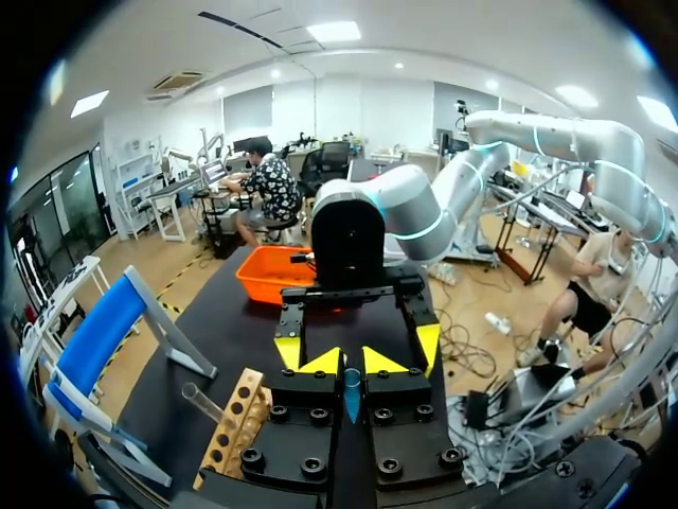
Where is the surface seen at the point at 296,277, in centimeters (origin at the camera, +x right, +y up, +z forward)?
(-16.1, -3.5, 65.5)

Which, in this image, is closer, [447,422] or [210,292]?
[447,422]

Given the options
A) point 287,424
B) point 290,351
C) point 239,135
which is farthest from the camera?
point 239,135

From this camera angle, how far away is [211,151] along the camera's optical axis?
4.047 metres

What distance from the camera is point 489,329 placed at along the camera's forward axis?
138.9 cm

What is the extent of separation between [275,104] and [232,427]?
5753 mm

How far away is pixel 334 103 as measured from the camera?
3972mm

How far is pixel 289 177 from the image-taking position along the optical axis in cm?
179.5

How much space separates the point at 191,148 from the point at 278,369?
5.787m

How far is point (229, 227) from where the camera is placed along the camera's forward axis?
2373mm

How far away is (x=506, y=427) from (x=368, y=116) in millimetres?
5265

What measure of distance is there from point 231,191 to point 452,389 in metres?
2.235

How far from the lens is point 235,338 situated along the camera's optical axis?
0.464 meters

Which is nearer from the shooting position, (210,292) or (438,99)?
(210,292)

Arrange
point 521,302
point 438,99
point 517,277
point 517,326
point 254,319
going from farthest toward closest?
1. point 438,99
2. point 517,277
3. point 521,302
4. point 517,326
5. point 254,319

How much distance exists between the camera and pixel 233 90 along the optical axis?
11.801 ft

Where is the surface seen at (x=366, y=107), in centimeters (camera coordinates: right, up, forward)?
(33.6, 339.3, 396.6)

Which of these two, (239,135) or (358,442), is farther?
(239,135)

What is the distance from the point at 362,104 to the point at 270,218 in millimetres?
3848

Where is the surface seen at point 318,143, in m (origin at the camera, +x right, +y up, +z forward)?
(-0.653, 2.491, 4.090)

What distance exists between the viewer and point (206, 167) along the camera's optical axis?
1.740 m

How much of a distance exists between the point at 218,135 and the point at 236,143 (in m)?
2.563

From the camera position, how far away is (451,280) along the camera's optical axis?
5.967 ft
